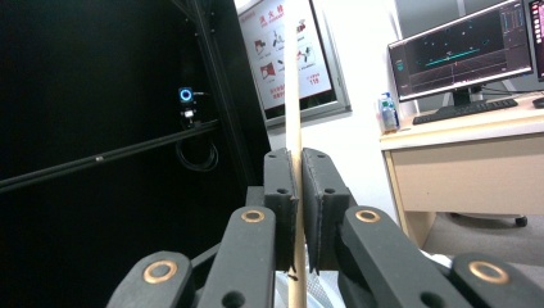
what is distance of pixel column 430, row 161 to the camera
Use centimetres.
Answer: approx. 131.6 centimetres
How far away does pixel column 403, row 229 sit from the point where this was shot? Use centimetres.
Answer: approx. 150.1 centimetres
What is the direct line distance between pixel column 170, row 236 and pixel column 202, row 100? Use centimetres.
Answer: approx. 76.7 centimetres
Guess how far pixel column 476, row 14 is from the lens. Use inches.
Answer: approx. 52.8 inches
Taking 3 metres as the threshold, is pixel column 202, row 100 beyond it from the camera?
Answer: no
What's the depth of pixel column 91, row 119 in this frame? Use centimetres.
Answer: approx. 121.0 centimetres
